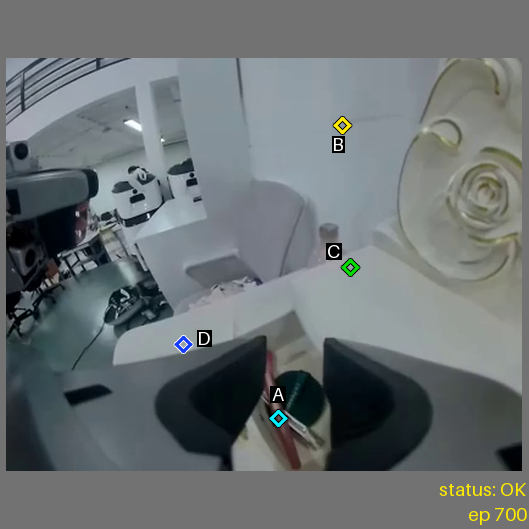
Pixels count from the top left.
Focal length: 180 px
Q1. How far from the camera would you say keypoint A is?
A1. 13.9 cm

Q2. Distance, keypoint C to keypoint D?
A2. 25.9 cm

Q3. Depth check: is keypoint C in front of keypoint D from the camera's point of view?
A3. yes

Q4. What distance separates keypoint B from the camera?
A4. 22.4 cm

